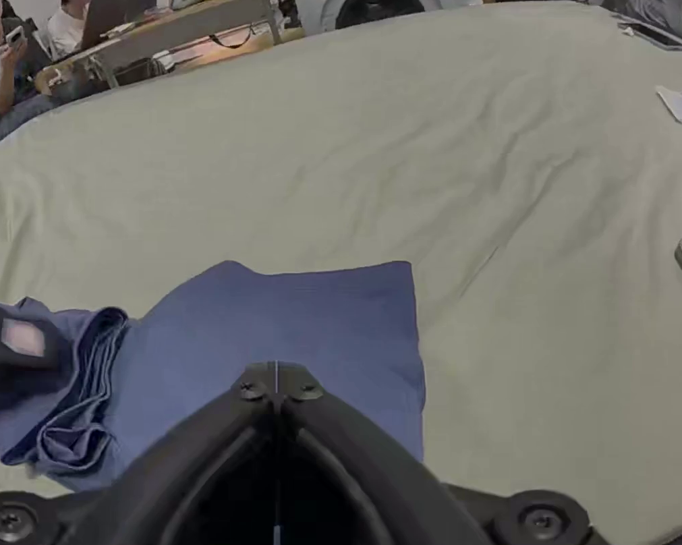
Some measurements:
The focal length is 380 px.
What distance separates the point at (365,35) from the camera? 818 millimetres
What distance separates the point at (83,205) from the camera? 429 millimetres
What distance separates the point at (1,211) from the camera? 475 millimetres
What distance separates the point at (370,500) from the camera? 70 millimetres
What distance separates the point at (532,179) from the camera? 305 millimetres
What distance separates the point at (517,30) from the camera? 645 millimetres
